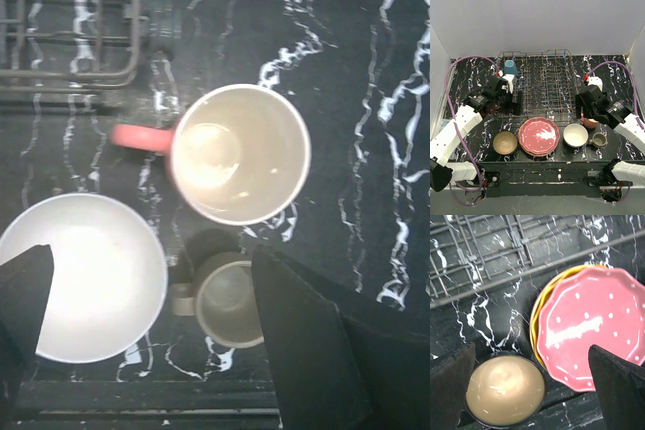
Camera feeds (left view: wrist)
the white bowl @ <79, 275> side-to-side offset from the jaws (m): left by 0.050
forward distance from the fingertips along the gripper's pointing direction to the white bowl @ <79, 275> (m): 0.065
